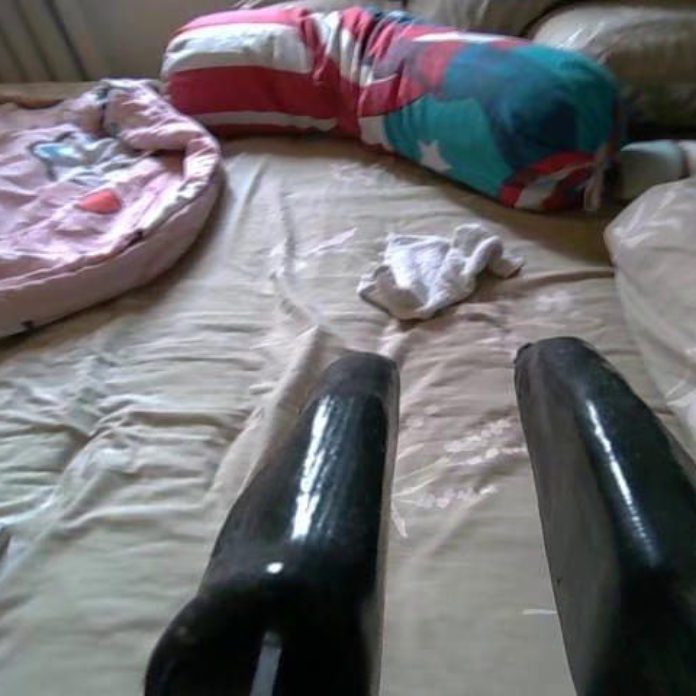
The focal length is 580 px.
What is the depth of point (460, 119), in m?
0.782
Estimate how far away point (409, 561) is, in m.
0.440
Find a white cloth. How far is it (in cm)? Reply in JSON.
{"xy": [427, 274], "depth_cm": 70.8}
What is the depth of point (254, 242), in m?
0.806
